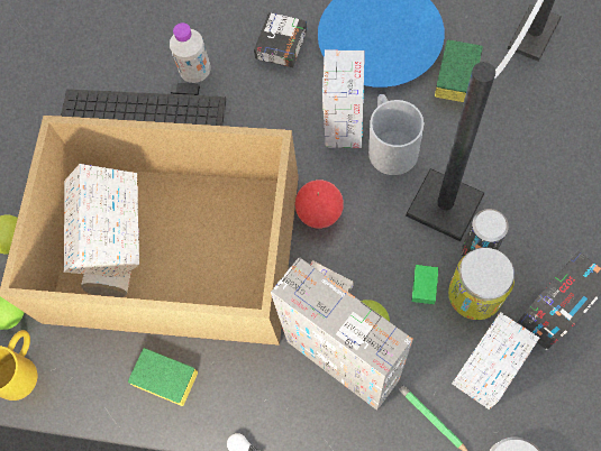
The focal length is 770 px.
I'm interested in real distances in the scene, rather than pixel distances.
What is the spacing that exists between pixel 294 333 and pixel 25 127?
674 millimetres

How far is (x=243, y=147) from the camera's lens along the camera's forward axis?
124.0cm

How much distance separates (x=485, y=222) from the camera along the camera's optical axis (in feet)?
3.801

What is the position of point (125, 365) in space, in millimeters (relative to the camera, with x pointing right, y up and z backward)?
(-284, -227, -1249)

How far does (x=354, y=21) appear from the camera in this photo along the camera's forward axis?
1458 millimetres

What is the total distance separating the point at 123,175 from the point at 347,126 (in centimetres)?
37.7

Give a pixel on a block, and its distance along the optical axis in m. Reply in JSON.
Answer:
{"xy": [425, 284], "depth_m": 1.243}

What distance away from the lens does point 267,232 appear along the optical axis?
1.314 metres

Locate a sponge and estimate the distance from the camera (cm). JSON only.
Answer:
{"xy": [456, 70], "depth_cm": 136.6}

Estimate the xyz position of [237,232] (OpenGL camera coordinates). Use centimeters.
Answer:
(-10.7, -1.2, -131.8)

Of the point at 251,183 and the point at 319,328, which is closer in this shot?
the point at 319,328

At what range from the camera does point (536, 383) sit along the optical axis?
3.937ft

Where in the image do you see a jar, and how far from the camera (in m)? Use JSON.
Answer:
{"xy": [481, 283], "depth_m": 1.140}

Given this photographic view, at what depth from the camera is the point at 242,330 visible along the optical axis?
3.853ft

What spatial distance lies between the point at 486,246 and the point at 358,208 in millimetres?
245

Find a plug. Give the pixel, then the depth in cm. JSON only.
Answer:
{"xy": [185, 89], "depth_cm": 141.9}

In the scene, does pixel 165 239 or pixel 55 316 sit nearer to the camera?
pixel 55 316

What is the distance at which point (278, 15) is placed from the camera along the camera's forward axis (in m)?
1.443

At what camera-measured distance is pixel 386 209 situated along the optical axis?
132.0 centimetres

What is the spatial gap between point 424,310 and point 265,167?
0.353 meters

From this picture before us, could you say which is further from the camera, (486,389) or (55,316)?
(55,316)
